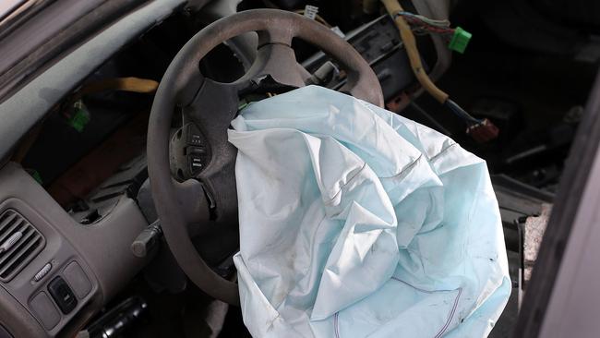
Input: What distance separates the steering wheel from the camera?
1. 2.9 ft
2. 4.3 ft
Output: 2.
Input: How long does the black cable seen at column 462, row 113 measure from end to end?
1. 0.1 ft
2. 0.2 ft
Output: 2.
Input: I want to know how far the black cable seen at column 462, row 113 is from the camera.
1. 9.3 ft
2. 15.1 ft
3. 5.7 ft
Output: 3.
Input: What is the distance between the black cable seen at column 462, row 113 and the steering wheel seen at column 216, row 120, measured point to point?
1. 3.1 ft
2. 1.9 ft
Output: 2.
